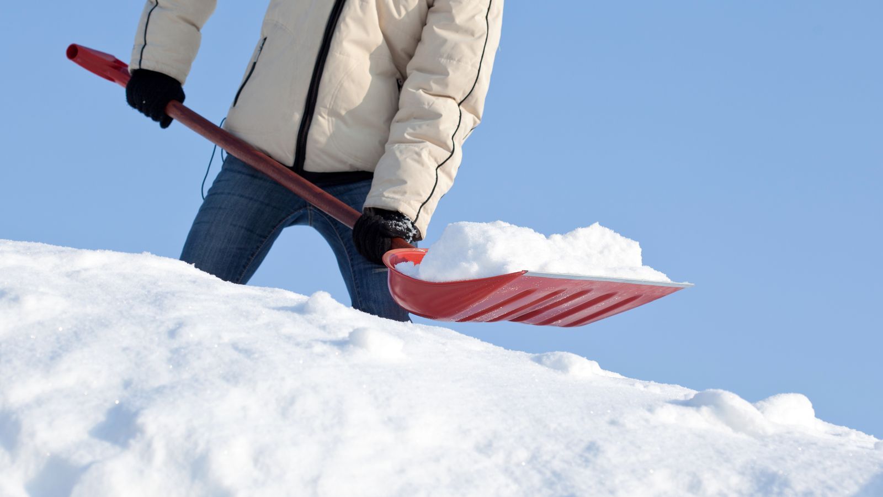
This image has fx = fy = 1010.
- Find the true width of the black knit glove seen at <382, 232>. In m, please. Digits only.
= 0.12
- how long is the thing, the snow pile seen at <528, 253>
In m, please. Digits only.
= 0.55
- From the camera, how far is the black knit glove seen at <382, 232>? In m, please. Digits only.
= 2.13
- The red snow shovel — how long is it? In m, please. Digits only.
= 1.29
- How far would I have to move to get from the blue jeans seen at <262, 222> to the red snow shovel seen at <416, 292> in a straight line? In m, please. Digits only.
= 0.44
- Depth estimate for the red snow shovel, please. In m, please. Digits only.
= 2.08
